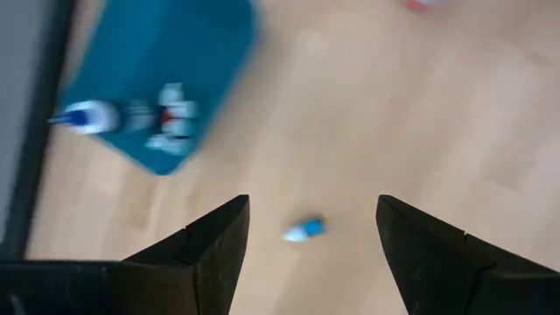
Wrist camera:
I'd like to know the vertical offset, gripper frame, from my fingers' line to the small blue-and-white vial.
12.5 cm down
